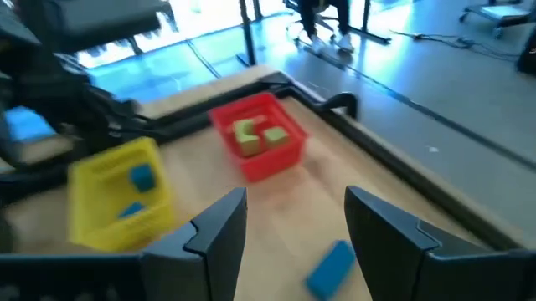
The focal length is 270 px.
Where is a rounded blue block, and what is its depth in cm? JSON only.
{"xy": [328, 267], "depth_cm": 27.6}
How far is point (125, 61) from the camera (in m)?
3.157
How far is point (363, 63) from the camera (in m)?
2.586
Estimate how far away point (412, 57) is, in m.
2.570
